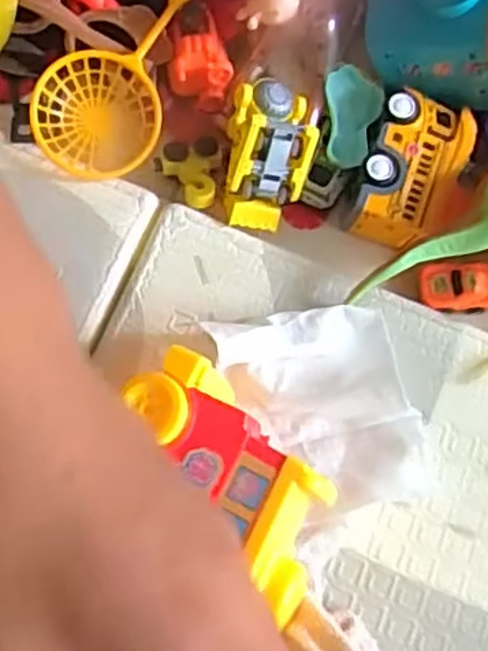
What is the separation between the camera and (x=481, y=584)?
0.431 meters

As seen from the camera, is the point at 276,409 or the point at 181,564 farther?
the point at 276,409

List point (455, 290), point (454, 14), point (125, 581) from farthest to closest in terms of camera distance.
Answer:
point (455, 290) → point (454, 14) → point (125, 581)

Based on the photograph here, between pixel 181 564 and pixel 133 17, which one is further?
pixel 133 17

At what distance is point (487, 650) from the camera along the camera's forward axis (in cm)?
42.6

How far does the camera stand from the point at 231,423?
36.9cm

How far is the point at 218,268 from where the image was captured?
0.458 m

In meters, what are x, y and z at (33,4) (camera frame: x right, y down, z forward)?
(-0.128, -0.195, 0.458)

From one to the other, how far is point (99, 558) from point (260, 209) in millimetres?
308

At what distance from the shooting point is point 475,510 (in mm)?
439

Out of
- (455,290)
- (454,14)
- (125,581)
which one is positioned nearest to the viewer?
(125,581)

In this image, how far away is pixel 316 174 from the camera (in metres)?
0.473

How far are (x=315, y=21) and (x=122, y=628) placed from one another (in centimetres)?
37.6

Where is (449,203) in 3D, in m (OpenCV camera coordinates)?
(0.119, -0.072, 0.455)

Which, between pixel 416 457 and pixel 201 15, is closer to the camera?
pixel 416 457

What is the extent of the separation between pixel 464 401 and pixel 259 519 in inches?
6.38

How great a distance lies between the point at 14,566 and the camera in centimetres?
17.9

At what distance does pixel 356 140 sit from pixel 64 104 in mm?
182

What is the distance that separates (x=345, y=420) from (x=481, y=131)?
0.198 metres

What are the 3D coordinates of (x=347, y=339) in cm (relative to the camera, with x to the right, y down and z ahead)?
(5.7, 0.7, 43.8)

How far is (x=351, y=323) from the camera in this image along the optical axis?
1.447ft

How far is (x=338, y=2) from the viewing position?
469mm

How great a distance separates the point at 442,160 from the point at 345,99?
72 millimetres
